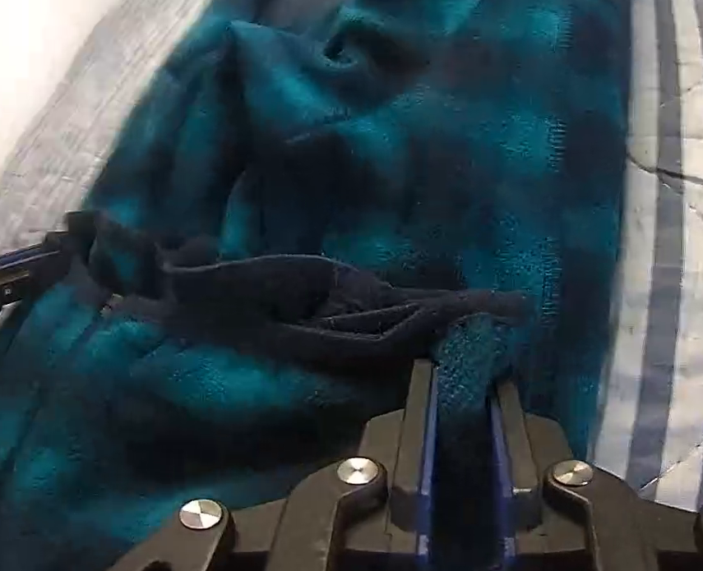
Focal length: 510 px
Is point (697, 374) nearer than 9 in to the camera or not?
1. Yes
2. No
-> 1.
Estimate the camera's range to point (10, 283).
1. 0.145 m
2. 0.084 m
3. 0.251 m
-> 3.
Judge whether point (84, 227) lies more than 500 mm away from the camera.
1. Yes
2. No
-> 2.
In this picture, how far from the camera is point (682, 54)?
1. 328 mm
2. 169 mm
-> 2.
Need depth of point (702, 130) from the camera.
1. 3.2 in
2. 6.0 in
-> 2.
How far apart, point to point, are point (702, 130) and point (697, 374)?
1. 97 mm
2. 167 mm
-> 1.
